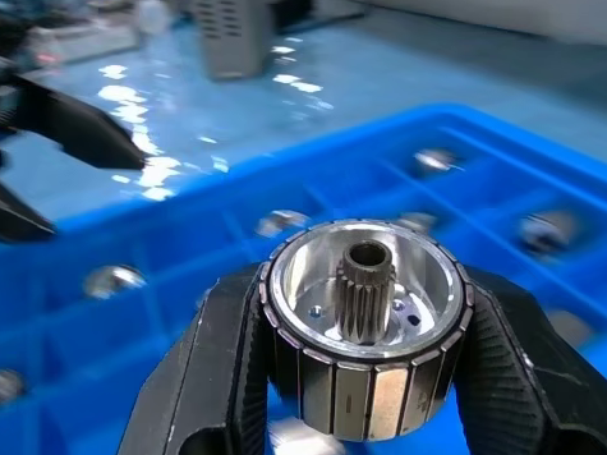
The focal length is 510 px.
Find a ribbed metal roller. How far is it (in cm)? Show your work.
Pixel: (367, 299)
Opposite edges: (356, 220), (387, 438)
Apparent span = √((387 - 356)² + (438 - 220)²) = 220 px
Real span ≈ 3.8 cm
Distance = focal length × real span / apparent span = 510 × 3.8 / 220 = 8.8 cm
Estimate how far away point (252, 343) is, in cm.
7.2
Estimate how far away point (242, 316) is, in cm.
7.5
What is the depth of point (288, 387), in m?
0.082
